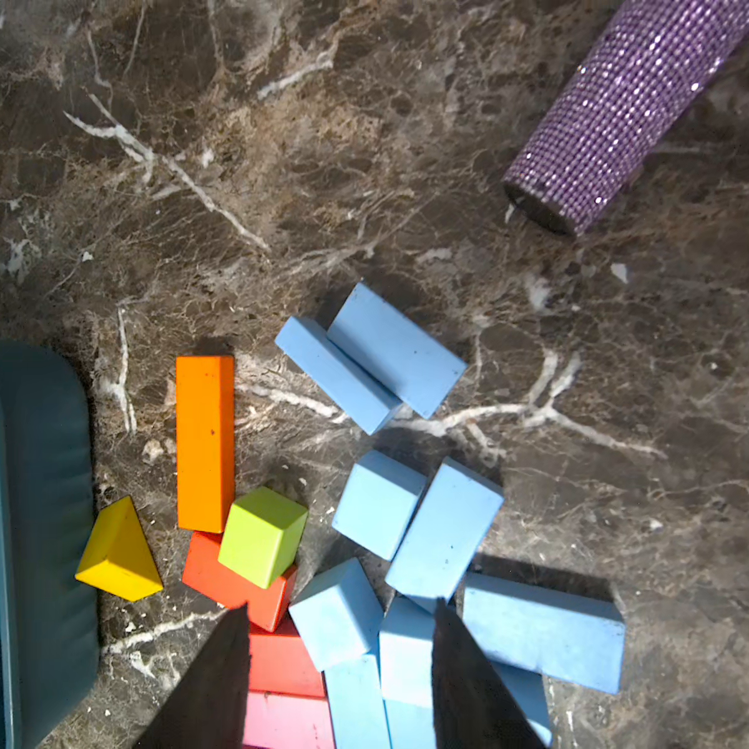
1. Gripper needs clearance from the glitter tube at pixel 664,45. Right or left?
left
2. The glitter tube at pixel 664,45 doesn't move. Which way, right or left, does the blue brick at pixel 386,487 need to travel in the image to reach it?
right
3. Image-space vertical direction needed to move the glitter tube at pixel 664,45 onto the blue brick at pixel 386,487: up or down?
down
